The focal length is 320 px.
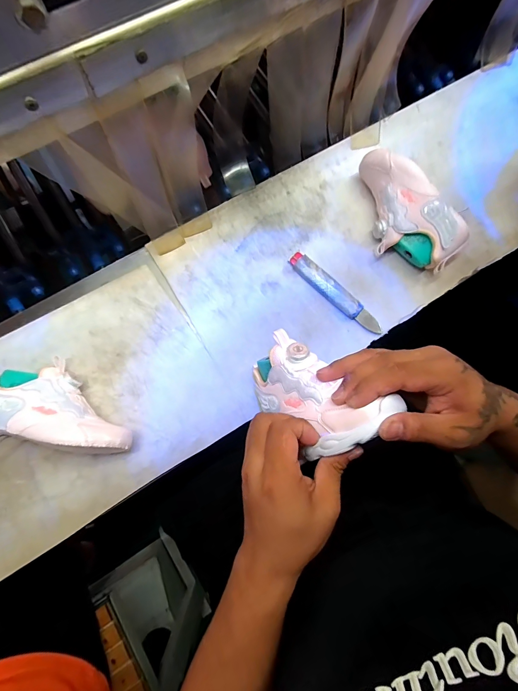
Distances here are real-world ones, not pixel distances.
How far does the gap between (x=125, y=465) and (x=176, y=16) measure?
1.496 ft

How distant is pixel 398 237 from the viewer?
449 millimetres

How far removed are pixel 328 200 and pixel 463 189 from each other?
0.689 ft

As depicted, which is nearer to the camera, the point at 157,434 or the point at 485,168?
the point at 157,434

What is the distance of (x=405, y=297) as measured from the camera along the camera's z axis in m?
0.469

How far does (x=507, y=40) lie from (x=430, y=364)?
2.122 ft

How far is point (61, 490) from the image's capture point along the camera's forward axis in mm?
401

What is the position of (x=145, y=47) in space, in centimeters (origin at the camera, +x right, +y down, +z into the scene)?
(-9.5, -24.8, 27.0)

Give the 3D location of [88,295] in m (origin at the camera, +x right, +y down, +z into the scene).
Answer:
(-0.240, -0.070, 0.456)

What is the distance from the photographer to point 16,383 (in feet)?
1.278

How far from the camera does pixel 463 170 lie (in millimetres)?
517

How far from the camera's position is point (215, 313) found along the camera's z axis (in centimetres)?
45.6

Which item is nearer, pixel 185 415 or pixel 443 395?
pixel 443 395

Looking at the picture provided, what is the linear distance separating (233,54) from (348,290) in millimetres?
296

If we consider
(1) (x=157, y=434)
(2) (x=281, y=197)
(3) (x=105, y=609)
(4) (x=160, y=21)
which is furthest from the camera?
(3) (x=105, y=609)

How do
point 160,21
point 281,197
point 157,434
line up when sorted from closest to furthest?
point 160,21 → point 157,434 → point 281,197

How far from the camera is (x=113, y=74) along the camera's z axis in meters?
0.273

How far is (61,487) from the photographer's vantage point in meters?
0.402

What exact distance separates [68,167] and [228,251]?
0.702 ft

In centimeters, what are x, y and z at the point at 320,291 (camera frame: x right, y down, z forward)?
(8.8, -7.8, 46.5)

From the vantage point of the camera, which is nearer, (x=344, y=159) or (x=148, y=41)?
(x=148, y=41)

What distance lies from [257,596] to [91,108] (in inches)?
17.18

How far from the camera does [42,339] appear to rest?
17.39 inches
